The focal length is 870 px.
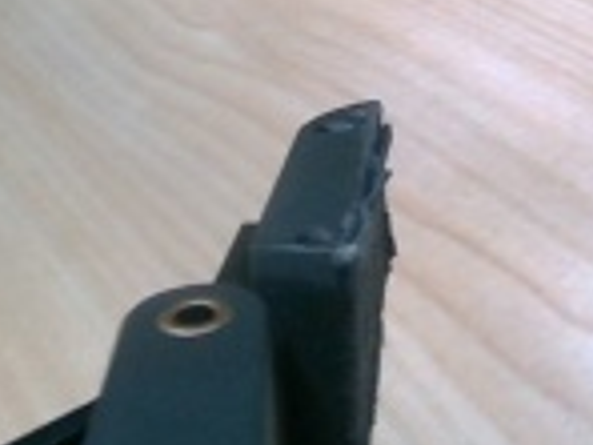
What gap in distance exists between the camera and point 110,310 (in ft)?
0.78

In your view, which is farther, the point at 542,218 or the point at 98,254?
the point at 98,254

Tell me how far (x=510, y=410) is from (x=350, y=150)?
105 millimetres

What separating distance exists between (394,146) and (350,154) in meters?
0.13

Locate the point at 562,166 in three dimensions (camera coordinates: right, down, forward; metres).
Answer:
(0.061, -0.012, 0.192)

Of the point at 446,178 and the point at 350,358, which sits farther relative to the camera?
the point at 446,178

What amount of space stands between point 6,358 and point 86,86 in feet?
0.29

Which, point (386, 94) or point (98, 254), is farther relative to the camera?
point (98, 254)

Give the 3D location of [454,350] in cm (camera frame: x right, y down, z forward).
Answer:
(3.4, 2.7, 18.6)

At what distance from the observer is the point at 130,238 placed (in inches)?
9.67

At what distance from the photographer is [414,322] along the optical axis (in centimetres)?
19.3

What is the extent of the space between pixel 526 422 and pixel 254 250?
0.11 meters

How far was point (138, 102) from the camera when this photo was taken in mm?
271

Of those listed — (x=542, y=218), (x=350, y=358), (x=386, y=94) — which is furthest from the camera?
(x=386, y=94)

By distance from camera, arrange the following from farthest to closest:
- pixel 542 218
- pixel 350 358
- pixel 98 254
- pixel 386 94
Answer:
pixel 98 254 > pixel 386 94 > pixel 542 218 > pixel 350 358

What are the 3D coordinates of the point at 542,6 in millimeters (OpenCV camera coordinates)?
(64, -56, 214)

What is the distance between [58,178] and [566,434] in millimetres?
169

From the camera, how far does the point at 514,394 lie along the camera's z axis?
0.574ft

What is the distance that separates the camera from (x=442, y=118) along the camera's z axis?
21.4 centimetres

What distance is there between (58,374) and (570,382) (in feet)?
0.43

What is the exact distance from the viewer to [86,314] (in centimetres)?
24.1

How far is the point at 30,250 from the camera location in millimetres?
262

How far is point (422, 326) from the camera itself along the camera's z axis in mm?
192
